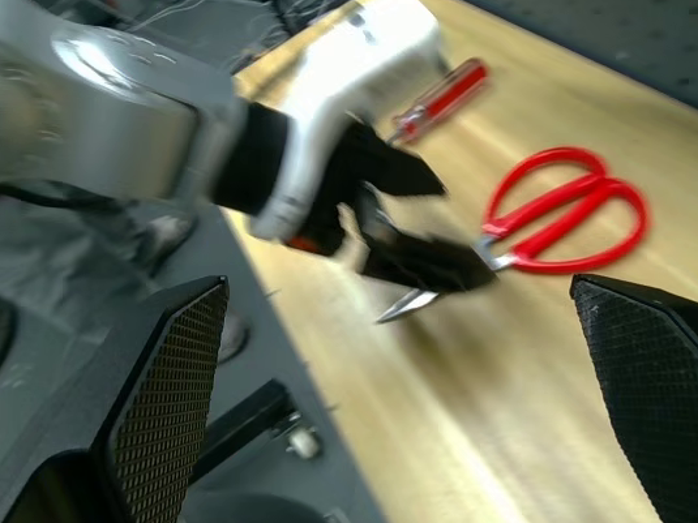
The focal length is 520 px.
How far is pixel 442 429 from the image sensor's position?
26.7cm

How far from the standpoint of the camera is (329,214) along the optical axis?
0.232 metres

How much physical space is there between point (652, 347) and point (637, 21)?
0.320 m

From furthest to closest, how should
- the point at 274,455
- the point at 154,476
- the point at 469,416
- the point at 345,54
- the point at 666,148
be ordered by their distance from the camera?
the point at 274,455, the point at 666,148, the point at 469,416, the point at 345,54, the point at 154,476

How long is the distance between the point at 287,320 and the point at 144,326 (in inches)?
10.62

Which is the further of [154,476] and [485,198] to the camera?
[485,198]

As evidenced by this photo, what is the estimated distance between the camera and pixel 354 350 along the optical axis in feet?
1.021

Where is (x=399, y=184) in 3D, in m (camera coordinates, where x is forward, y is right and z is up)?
(0.290, 0.029, 0.044)

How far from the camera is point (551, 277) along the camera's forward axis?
0.955 ft

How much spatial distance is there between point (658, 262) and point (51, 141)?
288 millimetres

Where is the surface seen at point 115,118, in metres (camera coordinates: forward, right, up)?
(0.174, -0.081, 0.050)

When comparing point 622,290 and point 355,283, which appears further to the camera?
point 355,283

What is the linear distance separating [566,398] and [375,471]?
0.341 ft

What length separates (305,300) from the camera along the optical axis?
344 mm

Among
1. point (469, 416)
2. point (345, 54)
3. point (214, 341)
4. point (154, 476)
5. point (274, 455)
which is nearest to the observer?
point (154, 476)

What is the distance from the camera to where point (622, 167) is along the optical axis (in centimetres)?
31.3

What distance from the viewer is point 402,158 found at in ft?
0.930

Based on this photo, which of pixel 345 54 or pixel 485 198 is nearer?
pixel 345 54

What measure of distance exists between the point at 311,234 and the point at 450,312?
4.32 inches

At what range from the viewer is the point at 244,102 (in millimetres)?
205

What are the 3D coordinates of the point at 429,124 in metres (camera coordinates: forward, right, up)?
(0.396, 0.063, 0.107)

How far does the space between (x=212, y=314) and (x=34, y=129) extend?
12.1 cm

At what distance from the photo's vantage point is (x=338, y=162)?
0.722ft
